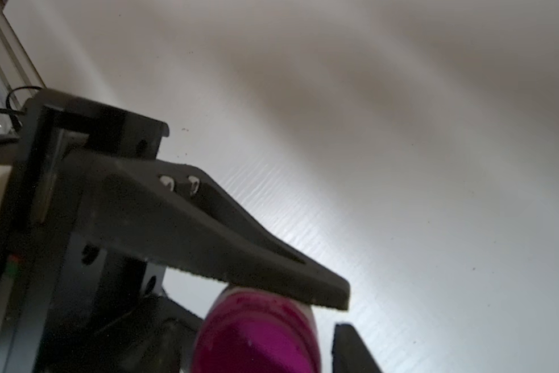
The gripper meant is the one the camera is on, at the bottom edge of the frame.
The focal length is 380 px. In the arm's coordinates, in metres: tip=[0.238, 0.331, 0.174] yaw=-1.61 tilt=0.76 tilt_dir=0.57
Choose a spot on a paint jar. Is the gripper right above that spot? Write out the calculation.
Paint jar: at (269, 345)
Going straight down, the gripper lands at: (378, 256)
Error right in the image ≈ 0.005 m (measured in the arm's xy plane; from this camera angle, the point appears left of the landing spot)
Error up in the image ≈ 0.003 m
Image right, in the arm's axes = (cos(yaw), sin(yaw)) = (cos(-1.61), sin(-1.61)) = (-0.039, -0.999)
Image up, in the arm's axes = (-sin(yaw), cos(yaw)) = (0.999, -0.039)
Move = error right * image right + error up * image up = 0.005 * (-0.039, -0.999) + 0.003 * (0.999, -0.039) = (0.003, -0.005) m
Target = tip + move = (0.238, 0.331) + (0.003, -0.005) = (0.241, 0.326) m
Length of the move = sqrt(0.003^2 + (-0.005)^2) = 0.006 m
Lined up (within 0.02 m)? 0.006 < 0.02, so yes
